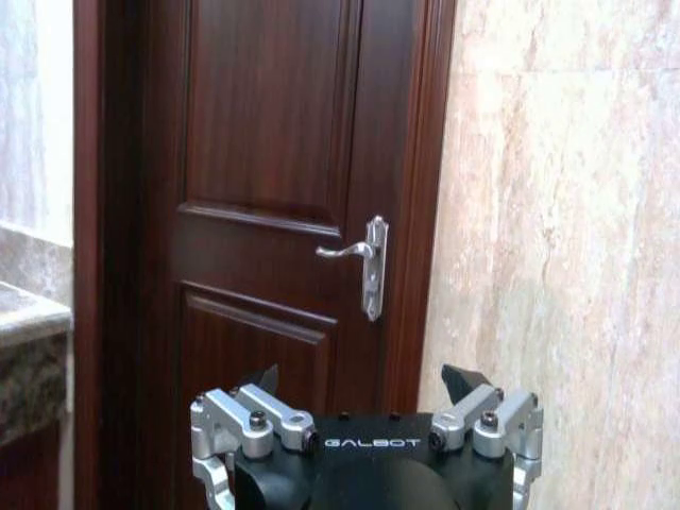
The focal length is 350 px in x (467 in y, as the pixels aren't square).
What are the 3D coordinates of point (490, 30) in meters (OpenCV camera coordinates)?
(0.203, -0.238, 0.474)

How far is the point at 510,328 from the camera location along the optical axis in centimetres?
48.8

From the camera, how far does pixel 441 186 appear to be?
1.675 feet

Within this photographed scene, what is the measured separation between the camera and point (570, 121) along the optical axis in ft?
1.46

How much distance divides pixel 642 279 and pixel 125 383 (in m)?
1.06

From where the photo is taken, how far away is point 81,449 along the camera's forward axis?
84.6cm

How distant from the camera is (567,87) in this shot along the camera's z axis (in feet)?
1.46

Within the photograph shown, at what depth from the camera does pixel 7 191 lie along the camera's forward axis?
35.86 inches

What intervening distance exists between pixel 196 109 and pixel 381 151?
455 mm

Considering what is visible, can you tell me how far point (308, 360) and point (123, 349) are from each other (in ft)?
1.66

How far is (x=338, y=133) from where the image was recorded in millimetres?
667

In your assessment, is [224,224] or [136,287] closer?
[224,224]

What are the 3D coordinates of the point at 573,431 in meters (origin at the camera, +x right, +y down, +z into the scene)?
(0.314, 0.176, 0.469)

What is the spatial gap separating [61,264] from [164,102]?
38.4 centimetres

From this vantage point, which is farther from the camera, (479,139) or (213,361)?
(213,361)

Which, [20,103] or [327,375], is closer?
[327,375]

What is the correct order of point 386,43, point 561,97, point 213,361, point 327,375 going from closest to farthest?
point 561,97 → point 386,43 → point 327,375 → point 213,361

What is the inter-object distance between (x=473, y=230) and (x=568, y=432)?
24.5cm

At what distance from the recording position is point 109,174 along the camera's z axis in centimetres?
79.0

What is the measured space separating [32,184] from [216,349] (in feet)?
1.89

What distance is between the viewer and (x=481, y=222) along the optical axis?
49.3 centimetres

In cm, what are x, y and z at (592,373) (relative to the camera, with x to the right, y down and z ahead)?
(33.1, 11.3, 45.5)

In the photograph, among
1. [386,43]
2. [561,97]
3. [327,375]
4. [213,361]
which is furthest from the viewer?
[213,361]
